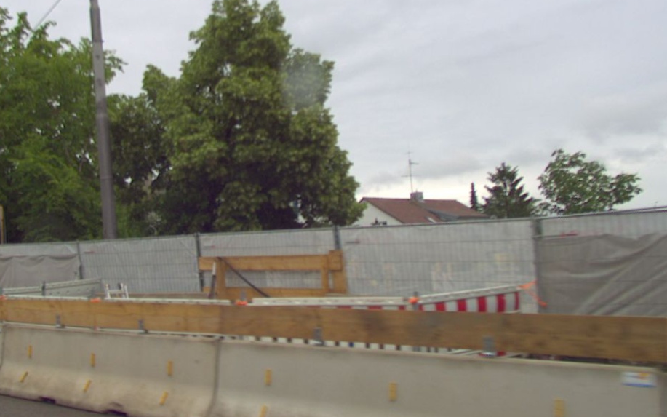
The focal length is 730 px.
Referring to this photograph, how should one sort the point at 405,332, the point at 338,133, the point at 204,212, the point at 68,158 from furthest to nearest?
the point at 68,158, the point at 204,212, the point at 338,133, the point at 405,332

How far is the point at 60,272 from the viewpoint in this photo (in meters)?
16.8

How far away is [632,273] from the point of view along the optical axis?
1033 centimetres

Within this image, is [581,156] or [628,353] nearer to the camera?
[628,353]

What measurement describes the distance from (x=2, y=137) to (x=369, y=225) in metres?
21.7

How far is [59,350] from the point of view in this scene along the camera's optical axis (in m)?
7.69

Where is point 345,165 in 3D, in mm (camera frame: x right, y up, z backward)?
(240, 1001, -18054)

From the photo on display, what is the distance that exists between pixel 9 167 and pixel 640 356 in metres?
26.7

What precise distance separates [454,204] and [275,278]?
69.5 meters

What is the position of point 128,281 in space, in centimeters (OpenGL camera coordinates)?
(-463, -159, -1598)

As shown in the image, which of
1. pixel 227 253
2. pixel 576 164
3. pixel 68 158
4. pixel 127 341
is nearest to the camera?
pixel 127 341

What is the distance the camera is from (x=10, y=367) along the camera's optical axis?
8.05 meters

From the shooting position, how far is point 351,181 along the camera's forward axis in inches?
721

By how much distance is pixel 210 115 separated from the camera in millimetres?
17389

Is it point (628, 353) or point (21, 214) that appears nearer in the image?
point (628, 353)

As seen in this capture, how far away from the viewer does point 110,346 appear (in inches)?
287

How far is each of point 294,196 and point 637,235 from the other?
847 centimetres

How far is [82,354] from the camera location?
24.4ft

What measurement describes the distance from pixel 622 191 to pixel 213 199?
2443 cm

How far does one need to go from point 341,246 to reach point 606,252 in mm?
4288

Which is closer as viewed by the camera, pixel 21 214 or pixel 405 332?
pixel 405 332

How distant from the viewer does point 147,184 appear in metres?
19.5

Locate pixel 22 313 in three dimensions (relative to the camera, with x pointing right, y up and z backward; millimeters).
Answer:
(-3732, -1217, -8225)
